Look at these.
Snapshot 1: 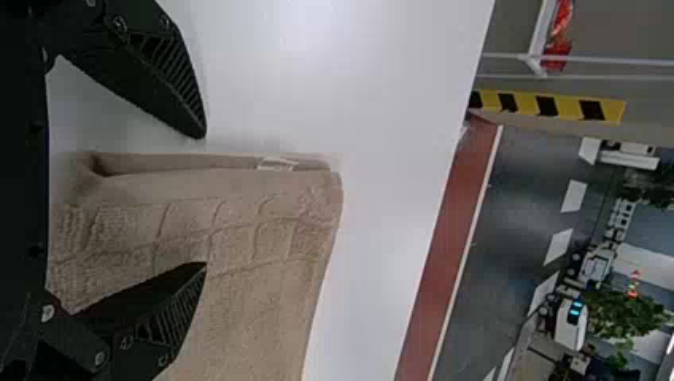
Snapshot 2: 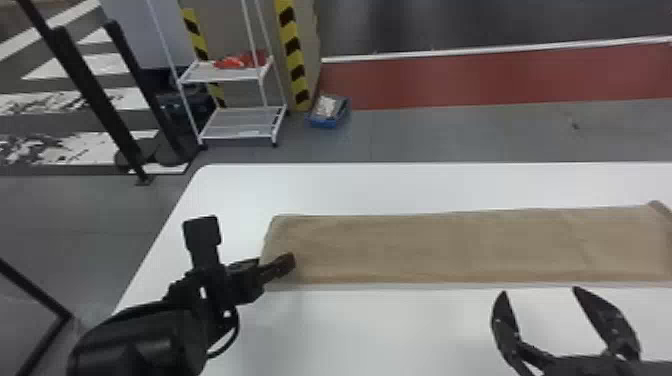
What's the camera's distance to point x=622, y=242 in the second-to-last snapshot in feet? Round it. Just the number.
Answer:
36
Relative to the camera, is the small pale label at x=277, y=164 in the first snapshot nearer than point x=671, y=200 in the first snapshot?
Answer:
Yes
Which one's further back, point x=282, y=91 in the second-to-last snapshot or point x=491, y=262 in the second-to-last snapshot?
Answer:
point x=491, y=262 in the second-to-last snapshot
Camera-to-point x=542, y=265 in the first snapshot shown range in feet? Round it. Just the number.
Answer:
18
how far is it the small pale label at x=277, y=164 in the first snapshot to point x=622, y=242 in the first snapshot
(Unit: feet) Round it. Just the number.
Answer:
46
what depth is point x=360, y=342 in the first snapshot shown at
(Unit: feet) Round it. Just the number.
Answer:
1
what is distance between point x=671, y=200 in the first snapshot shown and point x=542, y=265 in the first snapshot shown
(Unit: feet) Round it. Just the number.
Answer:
28
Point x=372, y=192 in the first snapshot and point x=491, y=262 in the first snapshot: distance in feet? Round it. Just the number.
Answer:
12
